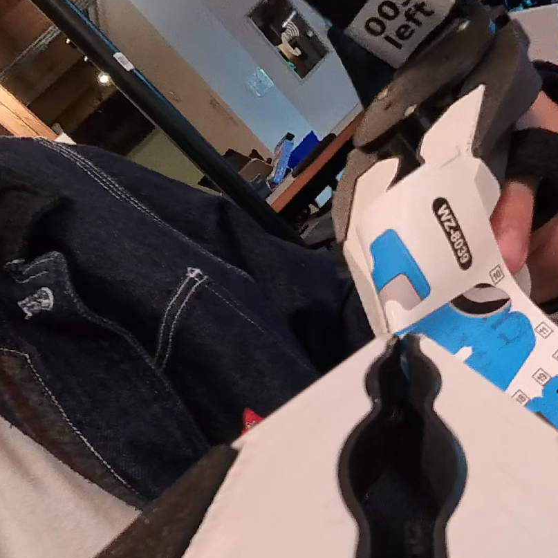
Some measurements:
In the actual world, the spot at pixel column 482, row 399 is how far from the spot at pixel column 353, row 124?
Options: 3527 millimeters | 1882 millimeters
1882 millimeters
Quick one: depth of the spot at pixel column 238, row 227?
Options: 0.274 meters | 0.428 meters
0.428 meters
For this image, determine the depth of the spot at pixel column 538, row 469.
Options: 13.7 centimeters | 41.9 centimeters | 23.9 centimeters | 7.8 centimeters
7.8 centimeters
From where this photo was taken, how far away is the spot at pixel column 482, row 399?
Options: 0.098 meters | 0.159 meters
0.098 meters
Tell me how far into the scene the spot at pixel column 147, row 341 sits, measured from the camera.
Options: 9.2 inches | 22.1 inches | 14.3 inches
14.3 inches
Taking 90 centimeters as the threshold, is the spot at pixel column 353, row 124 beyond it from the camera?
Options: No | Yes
Yes
